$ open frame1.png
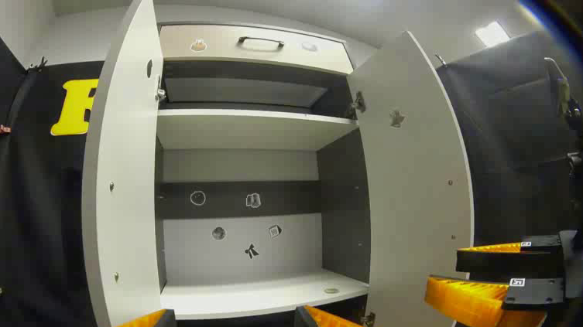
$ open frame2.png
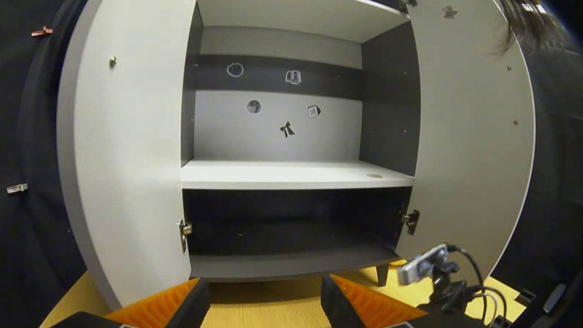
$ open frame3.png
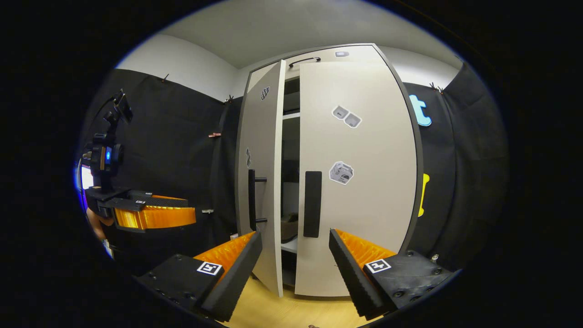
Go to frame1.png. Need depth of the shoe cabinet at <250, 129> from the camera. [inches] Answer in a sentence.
From the lens, the shoe cabinet at <250, 129> is about 24.2 in away.

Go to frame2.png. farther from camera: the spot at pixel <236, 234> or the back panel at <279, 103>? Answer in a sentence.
Of the spot at pixel <236, 234> and the back panel at <279, 103>, the one with the larger depth is the back panel at <279, 103>.

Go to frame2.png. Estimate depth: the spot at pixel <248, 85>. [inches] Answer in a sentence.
The camera sees the spot at pixel <248, 85> at a depth of 23.4 in.

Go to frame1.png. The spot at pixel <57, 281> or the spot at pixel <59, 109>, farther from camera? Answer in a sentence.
As for the spot at pixel <57, 281> and the spot at pixel <59, 109>, the farther away is the spot at pixel <59, 109>.

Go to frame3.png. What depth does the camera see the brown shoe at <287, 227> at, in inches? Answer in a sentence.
The distance from the camera to the brown shoe at <287, 227> is 17.5 in.

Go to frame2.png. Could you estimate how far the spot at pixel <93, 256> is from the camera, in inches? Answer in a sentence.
Relative to the camera, the spot at pixel <93, 256> sits at a depth of 3.8 in.

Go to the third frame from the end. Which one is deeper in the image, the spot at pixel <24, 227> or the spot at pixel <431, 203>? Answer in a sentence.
Of the spot at pixel <431, 203> and the spot at pixel <24, 227>, the more distant from the viewpoint is the spot at pixel <24, 227>.

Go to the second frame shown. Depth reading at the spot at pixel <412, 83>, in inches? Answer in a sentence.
The depth at the spot at pixel <412, 83> is 18.0 in.

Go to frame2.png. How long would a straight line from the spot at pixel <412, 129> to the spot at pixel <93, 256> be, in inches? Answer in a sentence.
Going straight from the spot at pixel <412, 129> to the spot at pixel <93, 256> covers 22.3 in.

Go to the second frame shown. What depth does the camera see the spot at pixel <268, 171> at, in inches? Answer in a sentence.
The spot at pixel <268, 171> appears at a camera distance of 17.7 in.

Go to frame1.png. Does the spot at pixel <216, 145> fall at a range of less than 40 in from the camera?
yes

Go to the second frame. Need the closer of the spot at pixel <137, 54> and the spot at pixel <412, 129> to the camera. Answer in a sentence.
Out of the spot at pixel <137, 54> and the spot at pixel <412, 129>, closest to the camera is the spot at pixel <137, 54>.

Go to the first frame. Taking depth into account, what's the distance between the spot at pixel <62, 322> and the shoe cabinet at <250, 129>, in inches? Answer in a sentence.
The 3D distance between the spot at pixel <62, 322> and the shoe cabinet at <250, 129> comes to 42.5 in.

